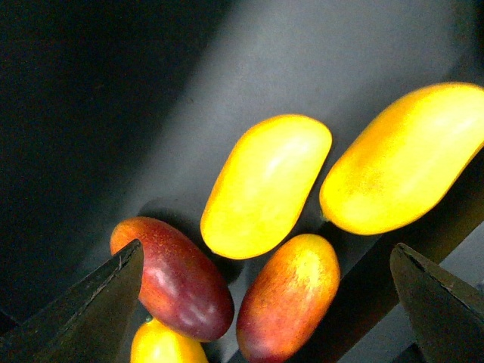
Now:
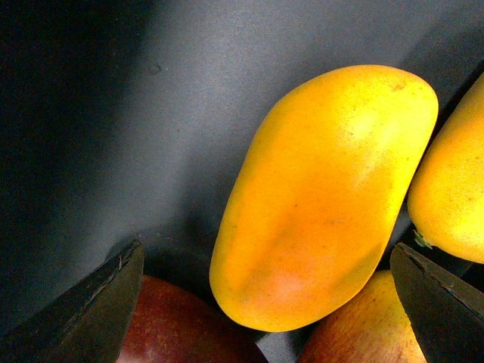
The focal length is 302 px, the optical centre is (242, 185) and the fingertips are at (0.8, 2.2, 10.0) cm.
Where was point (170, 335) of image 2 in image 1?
[172, 250]
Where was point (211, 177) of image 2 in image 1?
[212, 167]
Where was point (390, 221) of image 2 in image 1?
[299, 206]
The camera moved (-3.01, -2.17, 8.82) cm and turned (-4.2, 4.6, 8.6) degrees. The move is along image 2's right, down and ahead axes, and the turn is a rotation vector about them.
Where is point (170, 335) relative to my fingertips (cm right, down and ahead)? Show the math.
Match in image 1: (172, 250)
Lens distortion: small
Without the rotation = (172, 250) rotated by (4.2, -4.6, -8.6) degrees = (156, 240)
Shift in y = 240 - 335 = -95 px
Pixels from centre = 240 - 185 = 55 px
Depth = (focal length × move down - pixels from centre × move ahead) / shift = (302 × (-2.17) - 55 × 8.82) / (-95) = (-655.34 - 485.1) / (-95) = -1140.44 / (-95) = 12.0 cm
Right of the camera = (x - centre x) × depth / focal length = (170 - 242) × 12.0 / 302 = -2.9 cm
Down from the camera = (y - centre y) × depth / focal length = (335 - 185) × 12.0 / 302 = 6.0 cm
Offset = (right, down, depth) - fingertips = (-2.9, 6.0, 12.0) - (0.8, 2.2, 10.0) = (-3.7, 3.8, 2.0) cm
Would the fingertips close on that exact spot? no
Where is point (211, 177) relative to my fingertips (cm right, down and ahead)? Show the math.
Match in image 1: (212, 167)
Lens distortion: small
Without the rotation = (212, 167) rotated by (4.2, -4.6, -8.6) degrees = (183, 151)
Shift in x = 183 - 211 = -28 px
Pixels from centre = 183 - 242 = -59 px
Depth = (focal length × move right - pixels from centre × move ahead) / shift = (302 × (-3.01) - (-59) × 8.82) / (-28) = (-909.02 - (-520.38)) / (-28) = -388.64 / (-28) = 13.9 cm
Right of the camera = (x - centre x) × depth / focal length = (211 - 242) × 13.9 / 302 = -1.4 cm
Down from the camera = (y - centre y) × depth / focal length = (177 - 185) × 13.9 / 302 = -0.4 cm
Offset = (right, down, depth) - fingertips = (-1.4, -0.4, 13.9) - (0.8, 2.2, 10.0) = (-2.2, -2.6, 3.9) cm
Would the fingertips close on that exact spot? no
